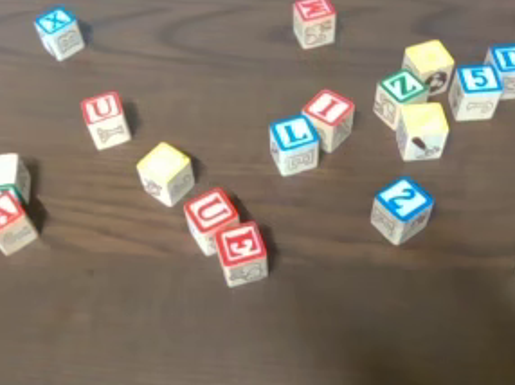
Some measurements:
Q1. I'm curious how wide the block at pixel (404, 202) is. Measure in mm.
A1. Around 41 mm across.

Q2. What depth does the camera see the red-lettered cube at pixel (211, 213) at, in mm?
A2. The depth is 413 mm.

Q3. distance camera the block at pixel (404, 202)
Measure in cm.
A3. About 40.4 cm from the camera.

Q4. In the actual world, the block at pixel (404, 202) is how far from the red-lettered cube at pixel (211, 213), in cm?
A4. It's about 13.4 cm.

